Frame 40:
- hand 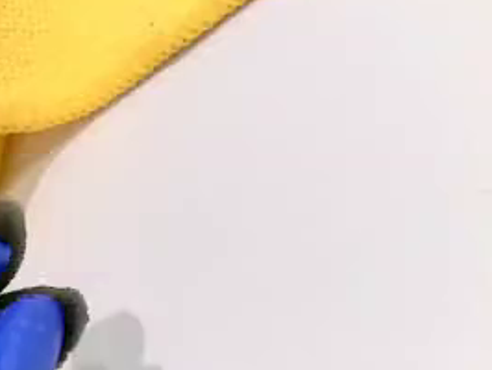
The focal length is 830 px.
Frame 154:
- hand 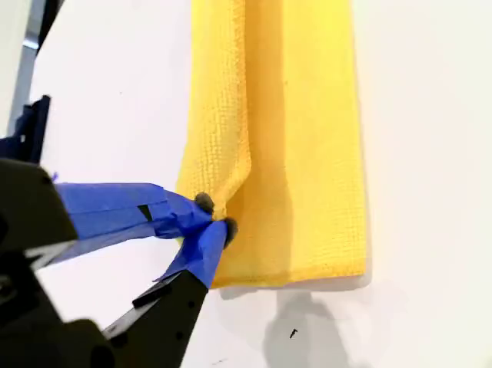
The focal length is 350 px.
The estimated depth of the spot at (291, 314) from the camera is one hundred eighty millimetres.
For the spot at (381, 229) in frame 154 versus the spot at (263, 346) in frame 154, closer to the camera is the spot at (381, 229) in frame 154.
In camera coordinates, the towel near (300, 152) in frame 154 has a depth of one hundred seventy millimetres.
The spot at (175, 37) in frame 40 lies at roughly one hundred seventy-one millimetres from the camera.
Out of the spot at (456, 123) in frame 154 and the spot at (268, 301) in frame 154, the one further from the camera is the spot at (268, 301) in frame 154.
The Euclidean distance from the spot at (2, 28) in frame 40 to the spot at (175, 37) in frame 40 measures forty millimetres.
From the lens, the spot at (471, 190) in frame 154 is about one hundred thirty-two millimetres away.
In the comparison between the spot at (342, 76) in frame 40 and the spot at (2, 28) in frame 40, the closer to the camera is the spot at (342, 76) in frame 40.
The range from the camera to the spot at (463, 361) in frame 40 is one hundred twenty-four millimetres.
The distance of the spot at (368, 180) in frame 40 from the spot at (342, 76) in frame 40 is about twenty millimetres.
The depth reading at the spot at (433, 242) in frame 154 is one hundred thirty-nine millimetres.
